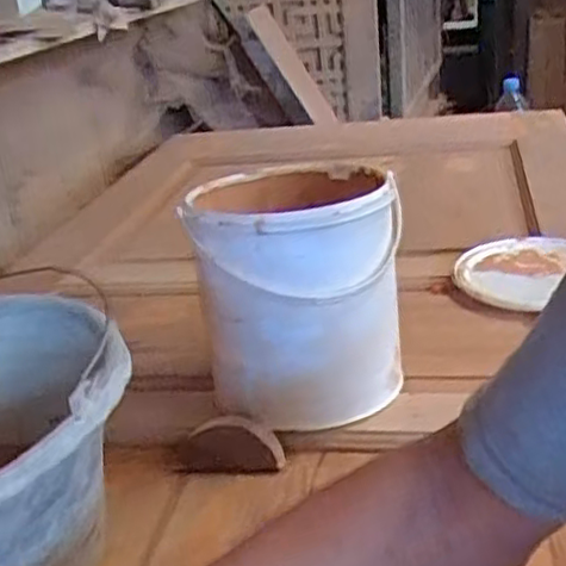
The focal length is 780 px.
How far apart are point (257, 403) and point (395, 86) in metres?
1.925

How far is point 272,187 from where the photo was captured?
74.1 cm

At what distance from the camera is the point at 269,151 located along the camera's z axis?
158.7 cm

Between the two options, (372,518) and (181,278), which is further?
(181,278)

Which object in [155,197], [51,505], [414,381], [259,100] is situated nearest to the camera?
[51,505]

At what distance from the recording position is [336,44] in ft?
6.839

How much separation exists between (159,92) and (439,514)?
1853mm

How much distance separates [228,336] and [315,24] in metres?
1.664

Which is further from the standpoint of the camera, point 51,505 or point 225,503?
point 225,503

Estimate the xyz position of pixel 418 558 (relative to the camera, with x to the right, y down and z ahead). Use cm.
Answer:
(6.5, 13.2, 36.8)

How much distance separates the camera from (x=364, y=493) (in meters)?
0.385

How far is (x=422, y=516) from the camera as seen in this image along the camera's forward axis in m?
0.370

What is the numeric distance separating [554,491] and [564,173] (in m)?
1.185

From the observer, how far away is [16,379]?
0.597 meters

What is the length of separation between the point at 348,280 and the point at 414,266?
12.61 inches

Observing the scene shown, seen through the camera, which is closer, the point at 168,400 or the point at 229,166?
the point at 168,400

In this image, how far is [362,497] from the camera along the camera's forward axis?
384 mm

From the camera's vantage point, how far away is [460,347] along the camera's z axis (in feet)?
2.542

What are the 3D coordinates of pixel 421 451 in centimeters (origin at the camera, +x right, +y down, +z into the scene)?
(6.9, 8.4, 38.4)

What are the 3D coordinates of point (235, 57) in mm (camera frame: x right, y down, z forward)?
(-116, -548, 1899)

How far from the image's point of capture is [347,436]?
0.650 m

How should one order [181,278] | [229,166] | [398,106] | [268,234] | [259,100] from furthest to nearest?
[398,106] > [259,100] > [229,166] > [181,278] > [268,234]

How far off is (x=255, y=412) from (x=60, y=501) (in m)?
0.216
